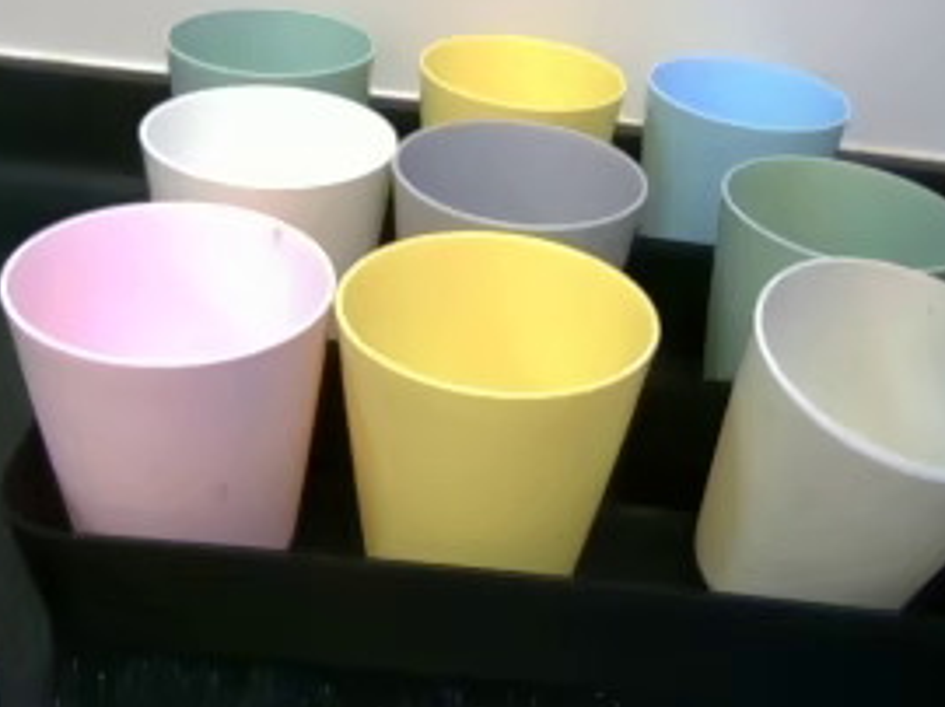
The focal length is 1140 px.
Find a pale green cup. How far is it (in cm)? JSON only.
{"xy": [841, 211], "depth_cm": 36.2}
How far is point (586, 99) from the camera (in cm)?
42.2
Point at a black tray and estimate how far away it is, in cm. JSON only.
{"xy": [544, 642], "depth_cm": 27.3}
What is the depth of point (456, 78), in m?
0.43
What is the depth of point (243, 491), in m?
0.27
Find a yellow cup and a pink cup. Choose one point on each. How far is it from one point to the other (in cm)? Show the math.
Yellow cup: pixel (491, 400), depth ≈ 23.7 cm
Pink cup: pixel (173, 369), depth ≈ 23.4 cm
Offset in the image plane ≈ 6.6 cm
Depth offset = 23.7 - 23.4 = 0.3 cm
Total distance = √(offset in the image plane² + depth offset²) = √(6.6² + 0.3²) = 6.6 cm
